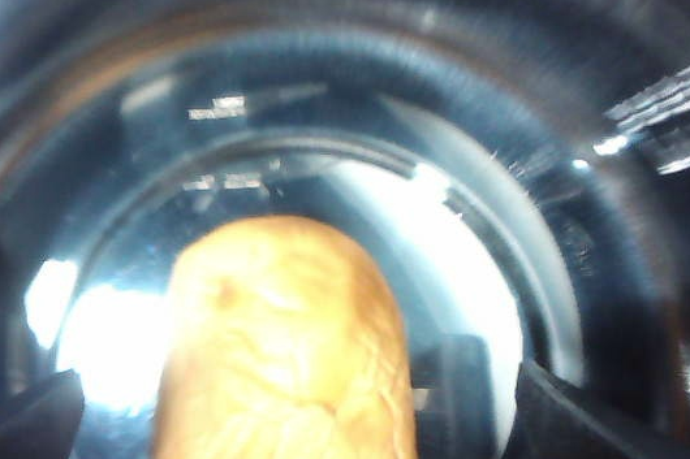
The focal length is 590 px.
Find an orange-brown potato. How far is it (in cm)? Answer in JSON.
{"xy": [284, 449], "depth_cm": 9.5}
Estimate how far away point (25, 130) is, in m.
0.137
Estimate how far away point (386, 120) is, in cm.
15.7
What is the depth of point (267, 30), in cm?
13.8
